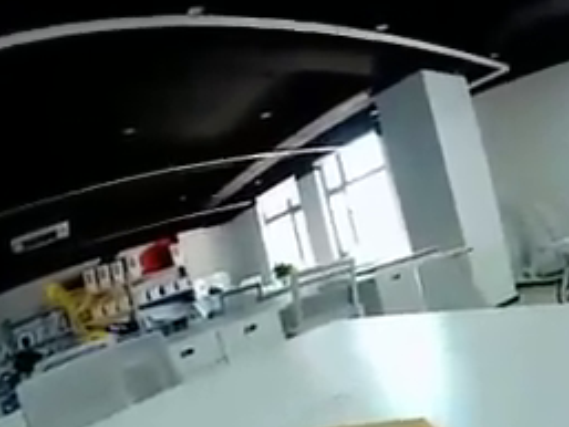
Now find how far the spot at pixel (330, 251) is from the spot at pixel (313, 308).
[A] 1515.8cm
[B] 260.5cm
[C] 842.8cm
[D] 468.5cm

[B]

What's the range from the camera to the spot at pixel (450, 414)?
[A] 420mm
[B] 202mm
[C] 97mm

[A]

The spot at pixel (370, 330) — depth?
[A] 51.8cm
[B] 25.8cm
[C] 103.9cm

[C]

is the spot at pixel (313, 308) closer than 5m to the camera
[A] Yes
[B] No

[A]

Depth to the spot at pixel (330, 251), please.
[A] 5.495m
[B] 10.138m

[A]

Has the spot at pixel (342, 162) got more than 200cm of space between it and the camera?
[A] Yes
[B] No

[A]

